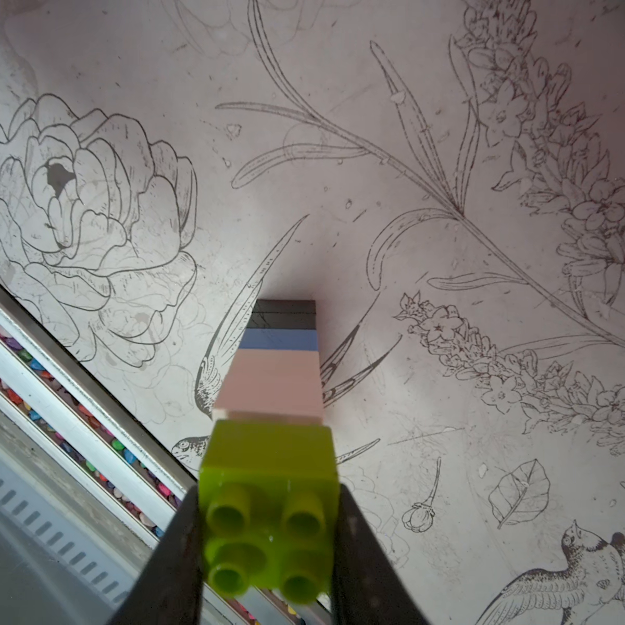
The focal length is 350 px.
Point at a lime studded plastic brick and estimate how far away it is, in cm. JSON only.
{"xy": [270, 489], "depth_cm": 7.4}
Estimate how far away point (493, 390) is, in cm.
19.1
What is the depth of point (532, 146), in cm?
15.5
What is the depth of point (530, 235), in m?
0.166
